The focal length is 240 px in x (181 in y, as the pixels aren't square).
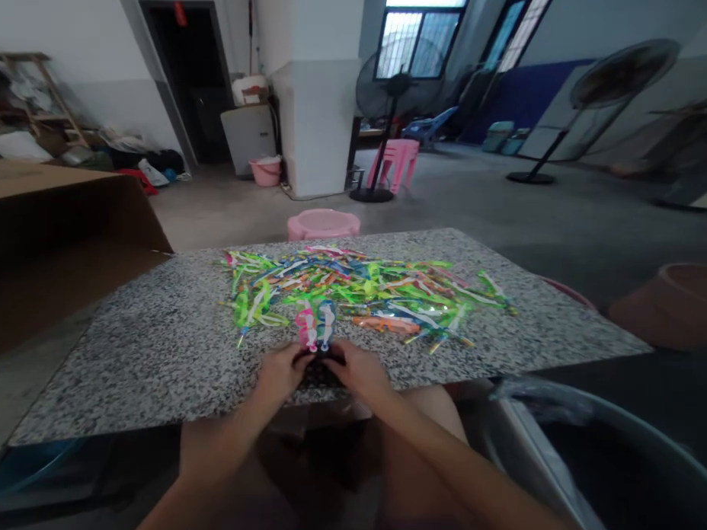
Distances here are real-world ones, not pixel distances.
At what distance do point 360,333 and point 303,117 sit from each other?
7.152 ft

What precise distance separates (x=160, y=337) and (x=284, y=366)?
31.1 cm

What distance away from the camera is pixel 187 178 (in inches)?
110.66

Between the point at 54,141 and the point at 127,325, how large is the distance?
255.3 centimetres

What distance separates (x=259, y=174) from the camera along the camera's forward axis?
2501mm

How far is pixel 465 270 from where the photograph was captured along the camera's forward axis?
2.542ft

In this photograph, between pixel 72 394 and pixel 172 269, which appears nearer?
pixel 72 394

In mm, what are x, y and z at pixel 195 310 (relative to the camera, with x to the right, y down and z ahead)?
(-376, 145, 510)

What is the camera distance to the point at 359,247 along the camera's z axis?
829 mm

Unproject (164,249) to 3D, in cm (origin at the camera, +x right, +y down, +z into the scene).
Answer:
(-59.1, -6.7, 64.8)

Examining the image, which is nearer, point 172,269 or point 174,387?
point 174,387

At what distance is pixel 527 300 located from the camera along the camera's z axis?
0.697 m

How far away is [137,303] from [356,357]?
0.551 metres

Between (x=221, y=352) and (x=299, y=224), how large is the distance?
809 millimetres

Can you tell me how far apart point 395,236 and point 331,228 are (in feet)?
1.014

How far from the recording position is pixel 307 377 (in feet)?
1.396

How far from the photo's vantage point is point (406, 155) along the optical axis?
2406 millimetres

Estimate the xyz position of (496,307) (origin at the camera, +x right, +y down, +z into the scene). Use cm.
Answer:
(31.9, 13.1, 65.3)

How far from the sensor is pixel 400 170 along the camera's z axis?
248.5 cm

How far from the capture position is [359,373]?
35.8 cm
